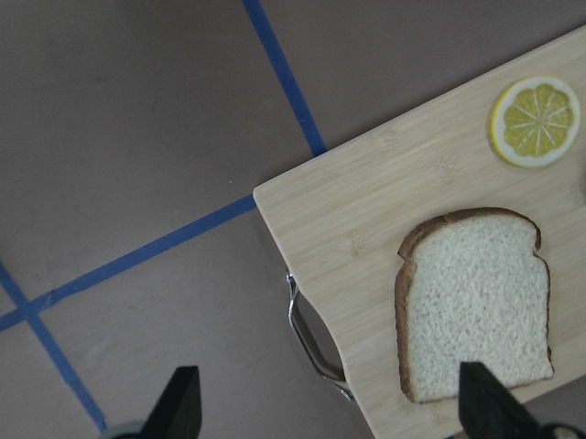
The bread lies to the gripper's right.
Counting only the direction the gripper points, the lemon slice is ahead of the jaw tips by 5 inches.
The left/right displacement of the lemon slice relative to the tool tip is 6 inches to the right.
The gripper's remaining advance to be level with the bread is 5 inches.
